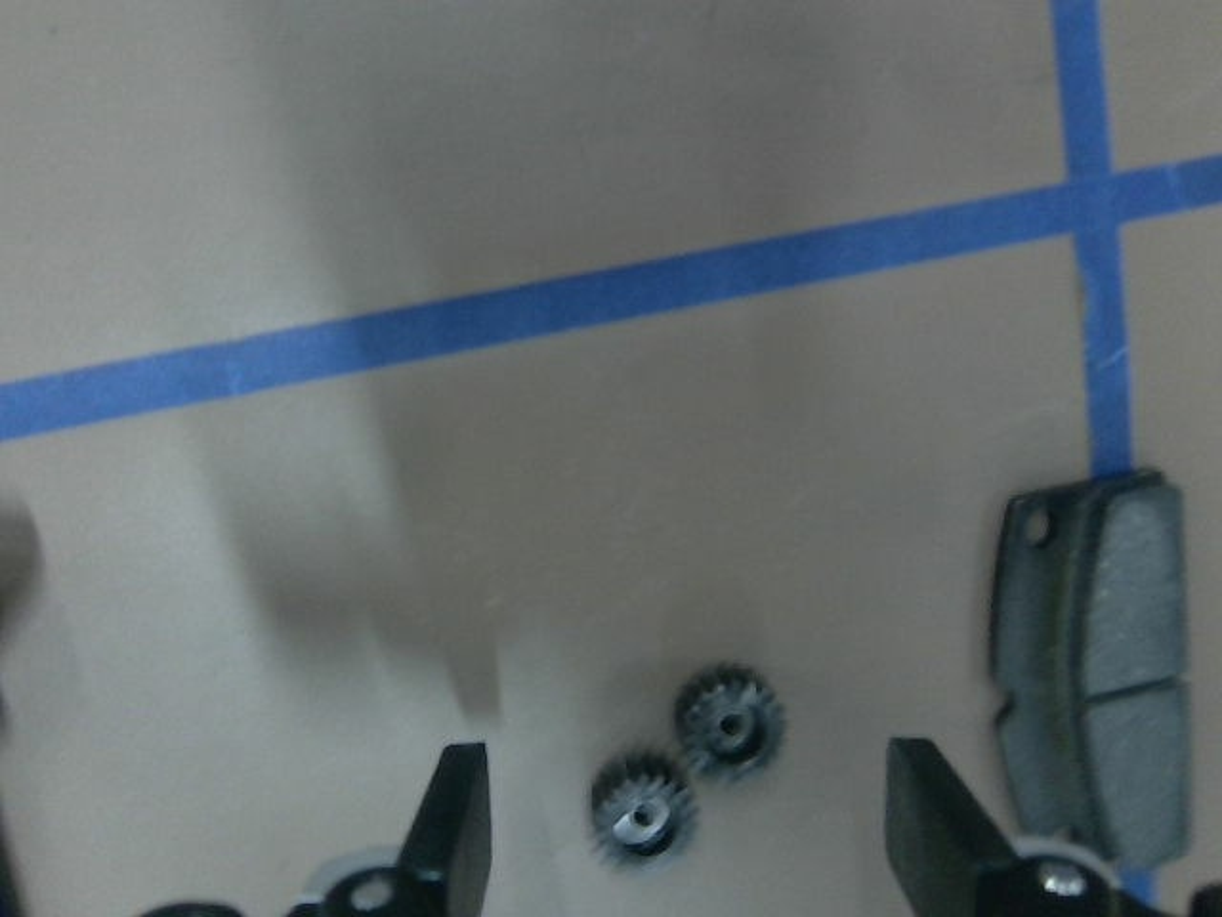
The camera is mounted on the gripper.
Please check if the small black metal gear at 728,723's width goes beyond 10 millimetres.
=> Yes
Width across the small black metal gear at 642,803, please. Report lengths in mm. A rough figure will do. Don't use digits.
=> Twenty-two millimetres
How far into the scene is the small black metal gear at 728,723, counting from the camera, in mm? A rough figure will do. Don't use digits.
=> One hundred eighty-eight millimetres
